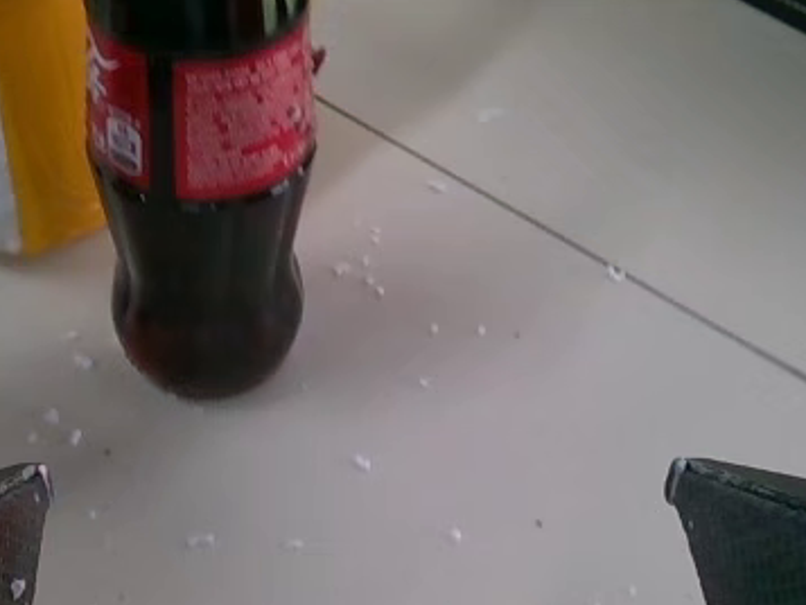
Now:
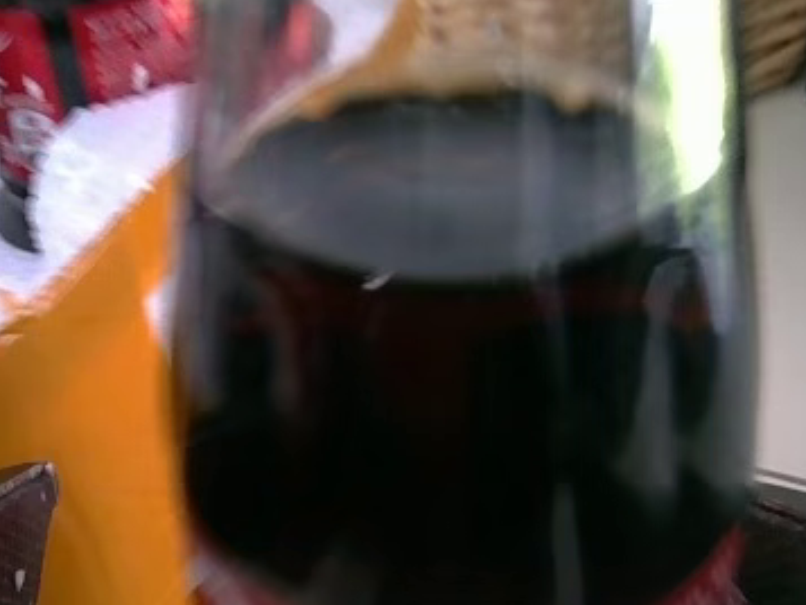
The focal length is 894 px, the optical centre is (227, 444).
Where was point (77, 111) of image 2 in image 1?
out of view
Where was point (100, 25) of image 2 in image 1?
out of view
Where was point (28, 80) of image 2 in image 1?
out of view
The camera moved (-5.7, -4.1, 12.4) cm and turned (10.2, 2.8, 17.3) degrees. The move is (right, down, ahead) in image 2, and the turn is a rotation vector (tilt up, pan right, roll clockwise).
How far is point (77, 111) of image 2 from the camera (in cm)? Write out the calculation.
Same point in image 1: out of view, so can't triangulate
Estimated depth ≈ 16.5 cm
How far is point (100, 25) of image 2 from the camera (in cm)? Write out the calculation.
Same point in image 1: out of view, so can't triangulate
Estimated depth ≈ 15.9 cm
